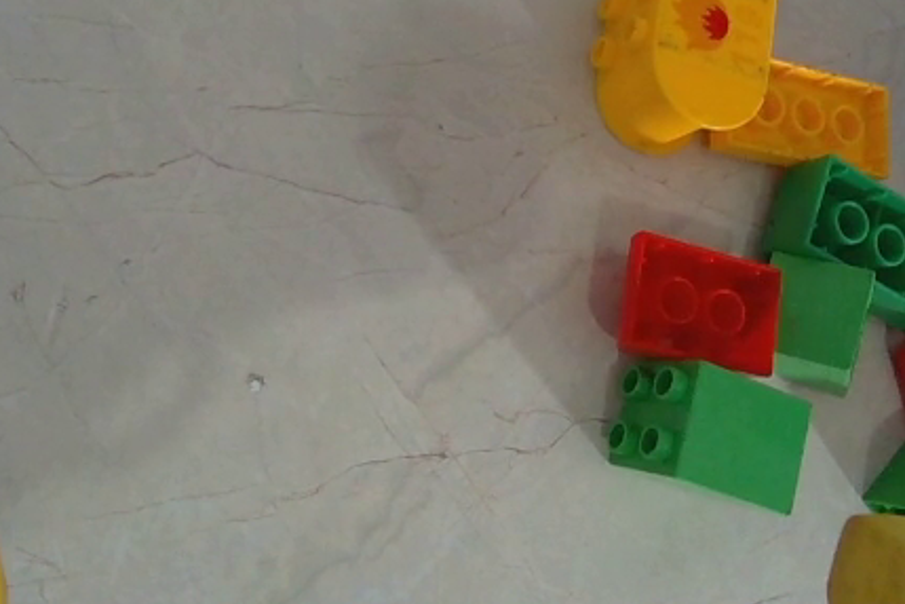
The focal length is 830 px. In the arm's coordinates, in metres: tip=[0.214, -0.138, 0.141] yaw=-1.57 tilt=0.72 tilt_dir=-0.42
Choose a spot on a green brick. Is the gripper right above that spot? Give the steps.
Green brick: at (699, 425)
Going straight down, the gripper lands at: (245, 478)
Gap right in the image: about 0.111 m
Gap up in the image: about 0.012 m
Image right, in the arm's axes = (cos(yaw), sin(yaw)) = (cos(-1.57), sin(-1.57)) = (0.001, -1.000)
Image up, in the arm's axes = (-sin(yaw), cos(yaw)) = (1.000, 0.001)
Move = gap right * image right + gap up * image up = 0.111 * (0.001, -1.000) + 0.012 * (1.000, 0.001) = (0.012, -0.111) m
Target = tip + move = (0.214, -0.138) + (0.012, -0.111) = (0.226, -0.249) m
Distance to move = sqrt(0.012^2 + (-0.111)^2) = 0.112 m
Lined up (within 0.02 m)? 0.112 >= 0.02, so no
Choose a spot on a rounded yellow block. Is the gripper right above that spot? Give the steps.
Rounded yellow block: at (688, 20)
Going straight down, the gripper lands at: (245, 478)
Gap right in the image: about 0.113 m
Gap up in the image: about 0.123 m
Image right, in the arm's axes = (cos(yaw), sin(yaw)) = (cos(-1.57), sin(-1.57)) = (0.001, -1.000)
Image up, in the arm's axes = (-sin(yaw), cos(yaw)) = (1.000, 0.001)
Move = gap right * image right + gap up * image up = 0.113 * (0.001, -1.000) + 0.123 * (1.000, 0.001) = (0.123, -0.113) m
Target = tip + move = (0.214, -0.138) + (0.123, -0.113) = (0.337, -0.251) m
Distance to move = sqrt(0.123^2 + (-0.113)^2) = 0.167 m
Lined up (within 0.02 m)? 0.167 >= 0.02, so no
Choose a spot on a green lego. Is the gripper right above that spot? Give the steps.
Green lego: at (834, 214)
Going straight down, the gripper lands at: (245, 478)
Gap right in the image: about 0.170 m
Gap up in the image: about 0.073 m
Image right, in the arm's axes = (cos(yaw), sin(yaw)) = (cos(-1.57), sin(-1.57)) = (0.001, -1.000)
Image up, in the arm's axes = (-sin(yaw), cos(yaw)) = (1.000, 0.001)
Move = gap right * image right + gap up * image up = 0.170 * (0.001, -1.000) + 0.073 * (1.000, 0.001) = (0.073, -0.170) m
Target = tip + move = (0.214, -0.138) + (0.073, -0.170) = (0.287, -0.308) m
Distance to move = sqrt(0.073^2 + (-0.170)^2) = 0.185 m
Lined up (within 0.02 m)? 0.185 >= 0.02, so no
